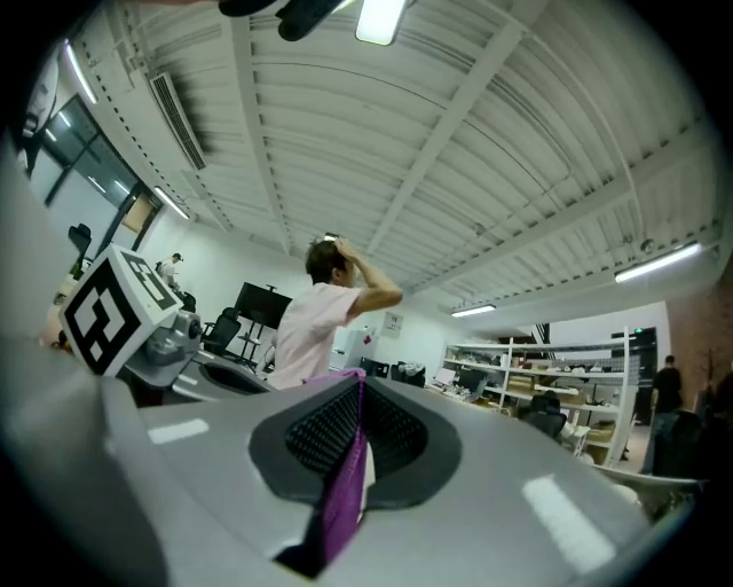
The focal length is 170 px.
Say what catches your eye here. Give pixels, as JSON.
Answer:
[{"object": "cloth", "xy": [343, 492]}]

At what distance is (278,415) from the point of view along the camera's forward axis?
52mm

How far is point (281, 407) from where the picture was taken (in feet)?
0.189
